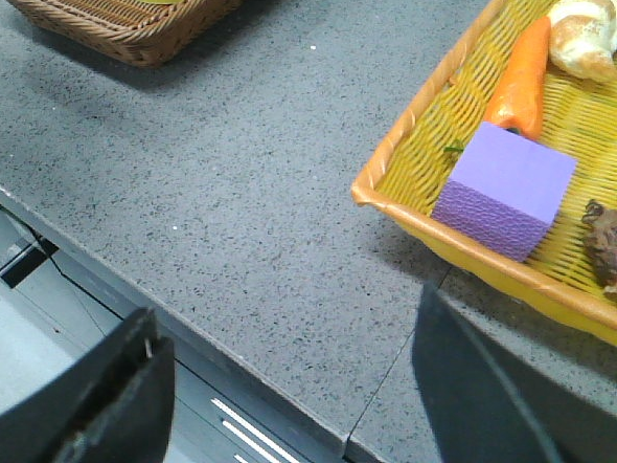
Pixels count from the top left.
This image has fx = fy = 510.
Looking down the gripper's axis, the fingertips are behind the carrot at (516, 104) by 28 cm.
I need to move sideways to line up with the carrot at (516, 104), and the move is 17 cm to the right.
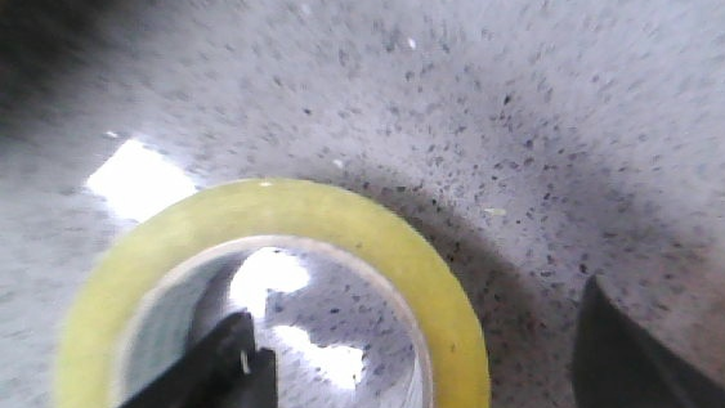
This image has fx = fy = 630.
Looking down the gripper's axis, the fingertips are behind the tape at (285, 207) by 5 cm.
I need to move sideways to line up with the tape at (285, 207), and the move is 3 cm to the left.
